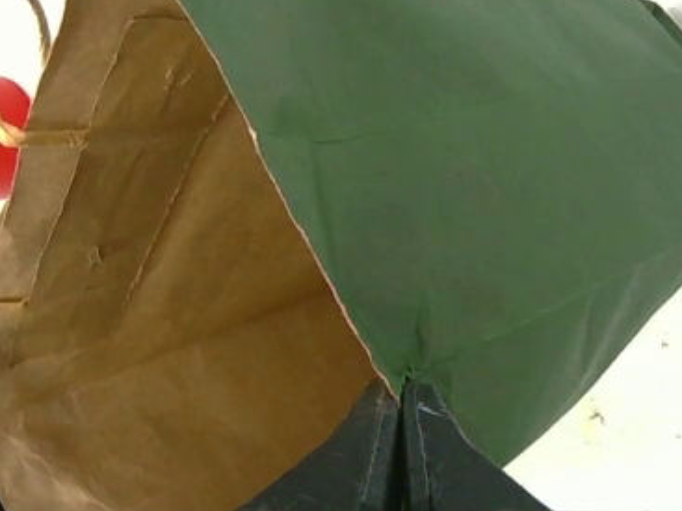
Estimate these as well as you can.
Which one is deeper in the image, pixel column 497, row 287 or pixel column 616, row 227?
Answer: pixel column 616, row 227
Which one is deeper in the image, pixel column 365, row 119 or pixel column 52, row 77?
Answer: pixel column 52, row 77
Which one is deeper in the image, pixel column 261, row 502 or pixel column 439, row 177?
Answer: pixel column 439, row 177
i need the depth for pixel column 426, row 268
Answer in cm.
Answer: 14.7 cm
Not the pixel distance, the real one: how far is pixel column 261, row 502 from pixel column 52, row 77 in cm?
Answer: 13.9 cm
